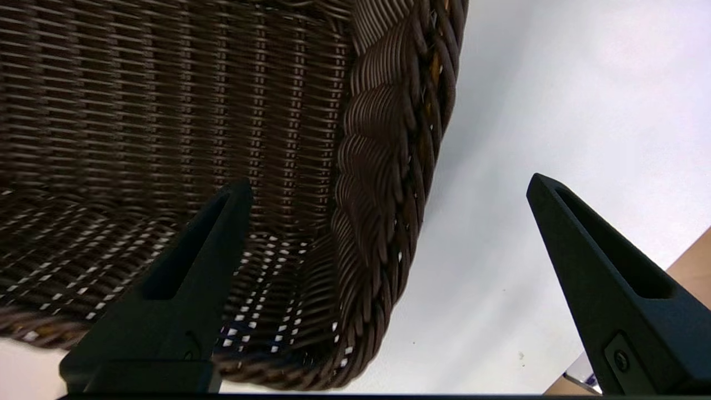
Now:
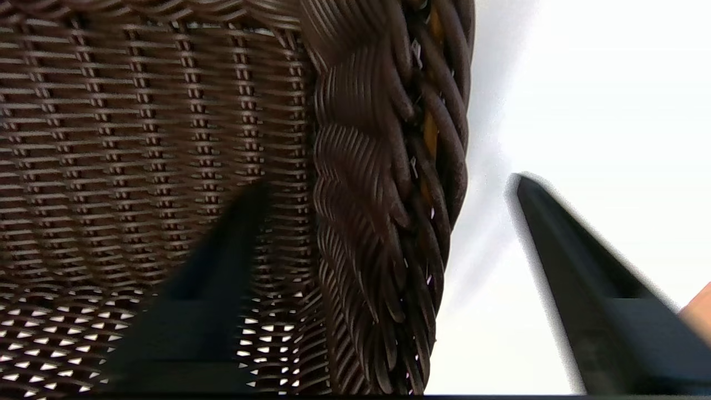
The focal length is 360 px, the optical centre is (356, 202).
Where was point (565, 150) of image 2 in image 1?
[547, 159]
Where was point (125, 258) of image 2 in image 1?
[172, 190]
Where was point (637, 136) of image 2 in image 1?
[608, 155]
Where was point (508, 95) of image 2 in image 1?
[503, 105]
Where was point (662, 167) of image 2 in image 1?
[628, 184]
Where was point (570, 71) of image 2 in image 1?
[555, 92]
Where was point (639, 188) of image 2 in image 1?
[608, 200]
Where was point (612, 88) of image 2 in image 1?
[589, 111]
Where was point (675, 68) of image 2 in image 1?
[640, 101]
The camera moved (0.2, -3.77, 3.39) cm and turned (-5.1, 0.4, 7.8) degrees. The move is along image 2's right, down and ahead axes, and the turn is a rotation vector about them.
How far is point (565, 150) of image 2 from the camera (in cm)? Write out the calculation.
Match in image 1: (547, 159)
Lens distortion: small
Without the rotation = (547, 159) rotated by (5.1, -0.4, -7.8) degrees = (537, 100)
Parallax in y = 100 - 150 = -50 px
Pixels from centre = 100 - 202 = -102 px
Depth = (focal length * move down - pixels from centre * move ahead) / parallax = (360 * (-3.77) - (-102) * 3.39) / (-50) = (-1357.2 - (-345.78)) / (-50) = -1011.42 / (-50) = 20.2 cm
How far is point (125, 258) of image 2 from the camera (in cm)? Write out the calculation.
Match in image 1: (172, 190)
Lens distortion: small
Without the rotation = (172, 190) rotated by (5.1, -0.4, -7.8) degrees = (166, 183)
Parallax in y = 183 - 258 = -75 px
Pixels from centre = 183 - 202 = -19 px
Depth = (focal length * move down - pixels from centre * move ahead) / parallax = (360 * (-3.77) - (-19) * 3.39) / (-75) = (-1357.2 - (-64.41)) / (-75) = -1292.79 / (-75) = 17.2 cm
